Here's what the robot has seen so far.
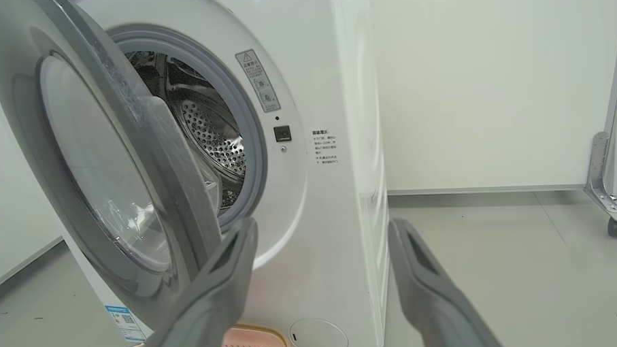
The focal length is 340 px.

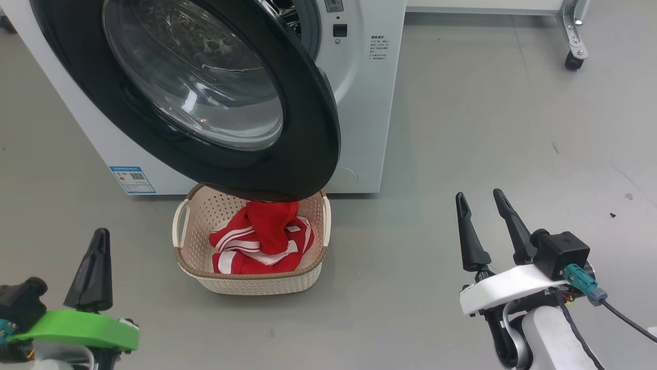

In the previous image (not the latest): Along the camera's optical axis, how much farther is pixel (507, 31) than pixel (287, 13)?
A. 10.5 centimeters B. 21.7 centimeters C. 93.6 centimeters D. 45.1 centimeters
D.

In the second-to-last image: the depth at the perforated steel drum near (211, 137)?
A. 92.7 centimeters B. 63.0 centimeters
A.

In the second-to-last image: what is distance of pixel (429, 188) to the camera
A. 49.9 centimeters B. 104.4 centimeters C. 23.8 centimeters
B.

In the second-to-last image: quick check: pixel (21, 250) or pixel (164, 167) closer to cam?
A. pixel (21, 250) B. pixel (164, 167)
B.

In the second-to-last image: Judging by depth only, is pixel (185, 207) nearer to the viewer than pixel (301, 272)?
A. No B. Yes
B.

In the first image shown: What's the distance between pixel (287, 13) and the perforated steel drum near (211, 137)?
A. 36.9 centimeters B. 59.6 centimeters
B.

